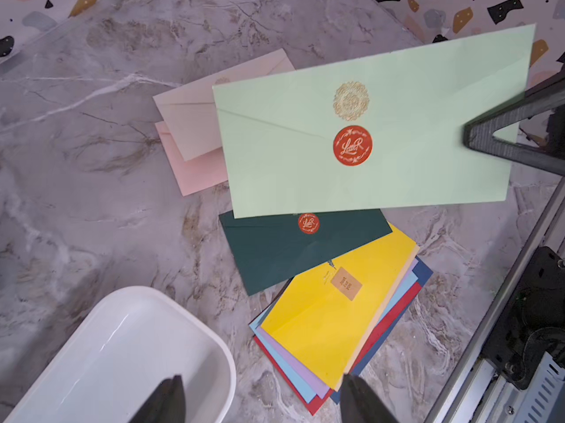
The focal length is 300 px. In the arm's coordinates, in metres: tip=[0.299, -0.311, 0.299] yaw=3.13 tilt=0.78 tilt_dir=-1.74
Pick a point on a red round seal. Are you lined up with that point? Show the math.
Red round seal: pixel (352, 145)
Where the gripper would land if it went straight down: (227, 340)
Gap right in the image ~ 0.083 m
Gap up in the image ~ 0.142 m
Image right, in the arm's axes = (cos(yaw), sin(yaw)) = (cos(3.13), sin(3.13)) = (-1.000, 0.012)
Image up, in the arm's axes = (-sin(yaw), cos(yaw)) = (-0.012, -1.000)
Move = gap right * image right + gap up * image up = 0.083 * (-1.000, 0.012) + 0.142 * (-0.012, -1.000) = (-0.085, -0.141) m
Target = tip + move = (0.299, -0.311) + (-0.085, -0.141) = (0.214, -0.452) m
Distance to move = sqrt((-0.085)**2 + (-0.141)**2) = 0.165 m
Lined up (within 0.02 m)? 0.165 >= 0.02, so no
